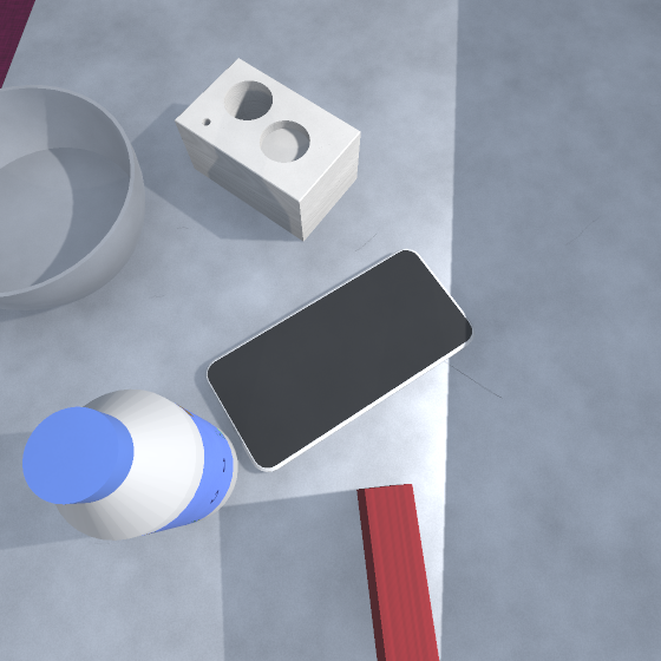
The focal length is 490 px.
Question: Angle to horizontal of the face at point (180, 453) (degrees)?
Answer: 59 degrees.

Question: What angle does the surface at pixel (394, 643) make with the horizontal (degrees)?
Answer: 0 degrees.

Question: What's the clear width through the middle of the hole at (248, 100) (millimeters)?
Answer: 31 millimetres.

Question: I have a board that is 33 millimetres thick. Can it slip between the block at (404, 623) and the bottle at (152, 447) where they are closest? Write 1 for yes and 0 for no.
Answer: 1

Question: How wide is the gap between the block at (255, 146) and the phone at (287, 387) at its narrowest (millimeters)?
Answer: 42 millimetres.

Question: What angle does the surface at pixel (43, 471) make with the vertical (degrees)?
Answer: 90 degrees.

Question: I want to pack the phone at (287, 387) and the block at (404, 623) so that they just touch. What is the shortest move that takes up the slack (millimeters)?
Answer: 33 millimetres.

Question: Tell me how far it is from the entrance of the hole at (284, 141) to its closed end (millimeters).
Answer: 7 millimetres.

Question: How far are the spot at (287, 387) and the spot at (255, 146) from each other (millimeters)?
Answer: 146 millimetres.

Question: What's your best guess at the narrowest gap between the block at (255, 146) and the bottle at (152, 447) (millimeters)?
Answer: 132 millimetres.

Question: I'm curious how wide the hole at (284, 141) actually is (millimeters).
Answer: 31 millimetres.

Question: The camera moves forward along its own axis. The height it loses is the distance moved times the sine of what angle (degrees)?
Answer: 72 degrees.

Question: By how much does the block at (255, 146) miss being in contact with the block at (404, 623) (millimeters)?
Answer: 162 millimetres.

